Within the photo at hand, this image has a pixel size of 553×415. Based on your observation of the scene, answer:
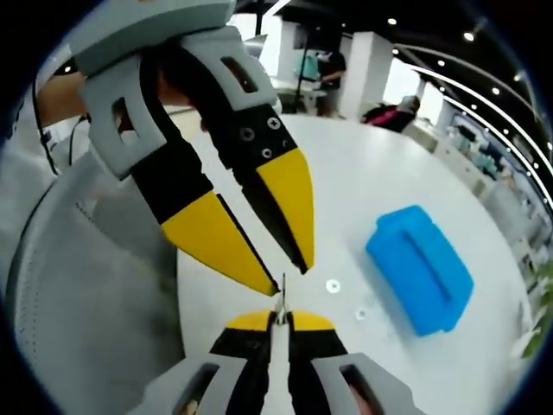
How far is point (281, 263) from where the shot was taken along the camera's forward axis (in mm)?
206

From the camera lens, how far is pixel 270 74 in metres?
3.231

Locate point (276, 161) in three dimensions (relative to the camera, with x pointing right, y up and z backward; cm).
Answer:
(-0.1, 2.0, -6.1)

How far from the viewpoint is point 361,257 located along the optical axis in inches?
8.78

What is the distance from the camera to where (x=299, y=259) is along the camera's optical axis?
71mm

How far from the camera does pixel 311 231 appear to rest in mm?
69

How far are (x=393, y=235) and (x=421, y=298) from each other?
0.126 m

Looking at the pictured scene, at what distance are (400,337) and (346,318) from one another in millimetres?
81

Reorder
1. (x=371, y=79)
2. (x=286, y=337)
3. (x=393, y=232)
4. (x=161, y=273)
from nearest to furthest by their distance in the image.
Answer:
(x=286, y=337)
(x=161, y=273)
(x=393, y=232)
(x=371, y=79)

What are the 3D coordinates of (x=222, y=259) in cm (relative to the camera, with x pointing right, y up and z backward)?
(-1.8, -1.3, -5.6)

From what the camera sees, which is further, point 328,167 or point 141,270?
point 328,167

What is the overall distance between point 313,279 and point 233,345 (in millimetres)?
147

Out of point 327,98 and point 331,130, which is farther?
point 327,98

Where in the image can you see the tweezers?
(281, 301)

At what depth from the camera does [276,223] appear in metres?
0.071

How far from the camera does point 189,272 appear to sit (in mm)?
183

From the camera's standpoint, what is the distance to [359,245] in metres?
0.235

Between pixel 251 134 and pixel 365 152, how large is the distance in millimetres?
523
